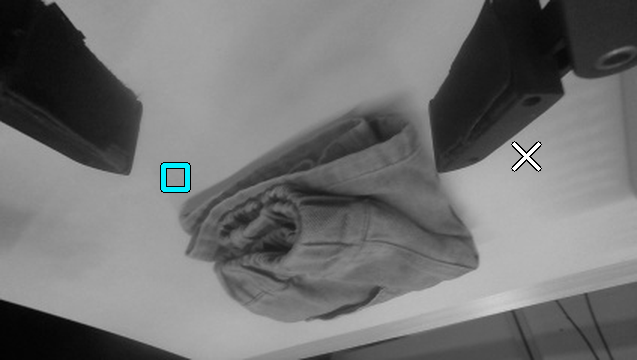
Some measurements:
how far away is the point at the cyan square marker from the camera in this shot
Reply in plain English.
24.7 centimeters.

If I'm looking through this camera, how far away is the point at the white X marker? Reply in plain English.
Around 22.1 centimeters.

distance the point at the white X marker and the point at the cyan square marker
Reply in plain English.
Approximately 25.3 centimeters.

